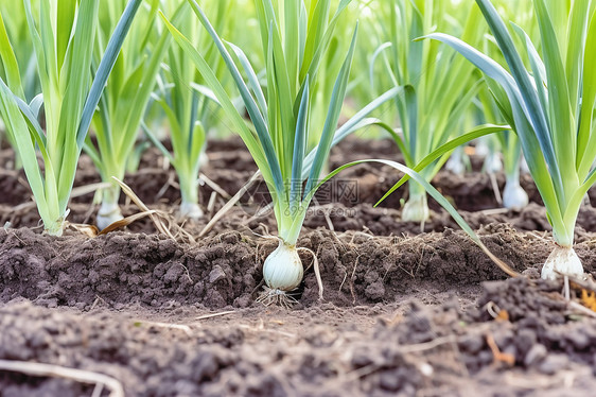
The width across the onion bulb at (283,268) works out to fifty-one millimetres.
